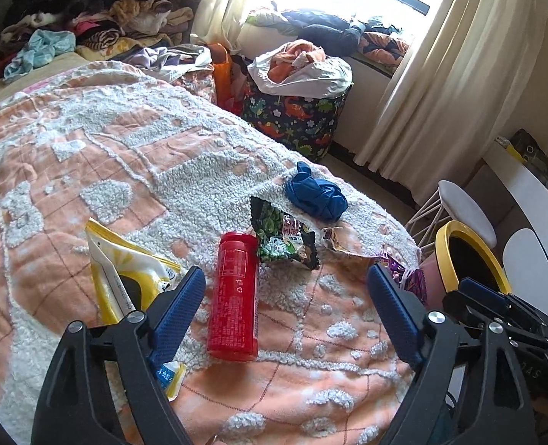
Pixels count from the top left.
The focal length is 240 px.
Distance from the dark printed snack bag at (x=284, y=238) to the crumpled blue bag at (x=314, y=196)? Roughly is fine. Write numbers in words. eight centimetres
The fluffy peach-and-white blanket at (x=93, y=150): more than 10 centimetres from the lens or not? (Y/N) Y
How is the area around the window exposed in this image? The window area is very bright and appears overexposed.
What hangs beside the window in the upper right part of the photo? It is a light-coloured curtain.
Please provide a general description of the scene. The photo shows a domestic room in which a gripper is positioned above a patterned, textured covering with several items scattered on it. Piles of clothing and fabric are visible in the background near a window. Light-coloured curtains and some furniture appear towards the right.
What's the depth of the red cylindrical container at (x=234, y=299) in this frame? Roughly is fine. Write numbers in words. fourteen centimetres
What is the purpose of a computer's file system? A file system organises how data is stored and retrieved on a storage device.
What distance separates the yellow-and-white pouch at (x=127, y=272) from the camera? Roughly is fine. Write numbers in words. twelve centimetres
